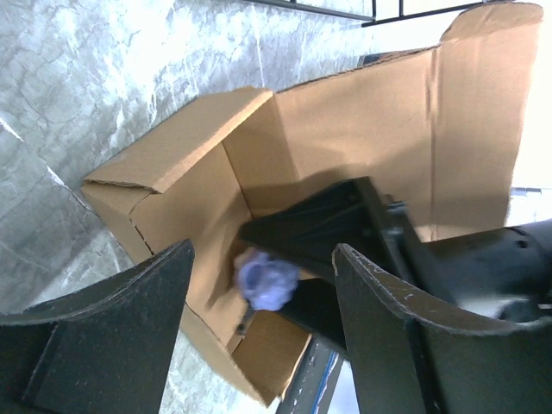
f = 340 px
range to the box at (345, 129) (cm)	20.1
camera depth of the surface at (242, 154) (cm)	22.7
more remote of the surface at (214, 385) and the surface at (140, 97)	surface at (214, 385)
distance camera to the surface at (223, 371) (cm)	21.9
